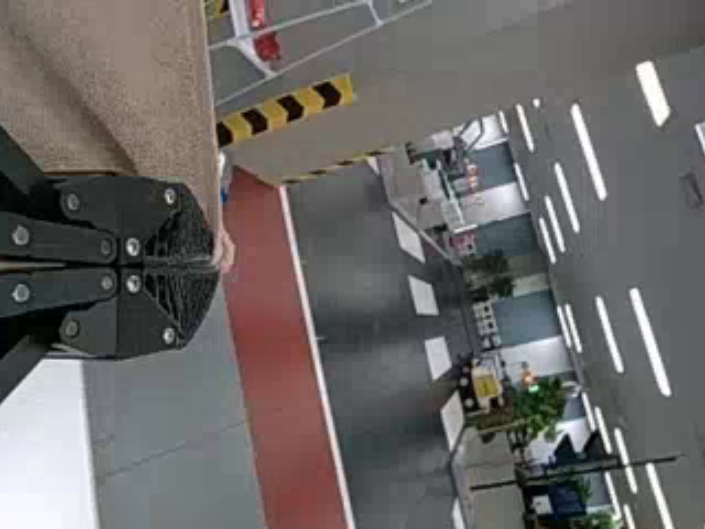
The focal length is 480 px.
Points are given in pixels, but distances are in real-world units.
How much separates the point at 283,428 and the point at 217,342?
2.083 ft

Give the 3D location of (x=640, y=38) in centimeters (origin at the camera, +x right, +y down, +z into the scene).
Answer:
(137.6, -108.1, 219.4)

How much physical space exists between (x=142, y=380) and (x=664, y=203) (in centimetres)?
420.6

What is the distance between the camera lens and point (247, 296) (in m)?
2.423

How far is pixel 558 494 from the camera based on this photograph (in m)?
11.714

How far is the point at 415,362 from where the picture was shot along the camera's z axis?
18.882ft

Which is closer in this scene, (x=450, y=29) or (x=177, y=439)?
(x=177, y=439)

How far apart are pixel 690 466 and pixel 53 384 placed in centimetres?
650.2

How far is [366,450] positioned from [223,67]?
2632 millimetres

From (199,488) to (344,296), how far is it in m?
2.261

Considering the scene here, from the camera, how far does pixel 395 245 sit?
6.484 m

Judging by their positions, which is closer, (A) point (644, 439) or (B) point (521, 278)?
(A) point (644, 439)

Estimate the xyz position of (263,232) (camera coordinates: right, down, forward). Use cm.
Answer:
(-50.6, -18.3, 277.3)

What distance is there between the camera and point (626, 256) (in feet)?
18.009

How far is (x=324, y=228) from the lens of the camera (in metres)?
3.880

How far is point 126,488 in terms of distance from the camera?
4.770ft

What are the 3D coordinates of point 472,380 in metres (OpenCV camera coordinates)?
(2.114, 2.030, 8.296)

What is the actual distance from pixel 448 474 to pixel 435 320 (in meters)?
2.692

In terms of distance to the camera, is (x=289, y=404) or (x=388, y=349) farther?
(x=388, y=349)

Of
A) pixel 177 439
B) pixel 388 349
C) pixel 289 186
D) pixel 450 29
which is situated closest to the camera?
pixel 177 439

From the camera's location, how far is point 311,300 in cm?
319.9

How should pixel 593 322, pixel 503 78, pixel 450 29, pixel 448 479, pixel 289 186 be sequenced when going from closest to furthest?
pixel 450 29 → pixel 503 78 → pixel 289 186 → pixel 448 479 → pixel 593 322

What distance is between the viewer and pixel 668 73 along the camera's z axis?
322.2 centimetres
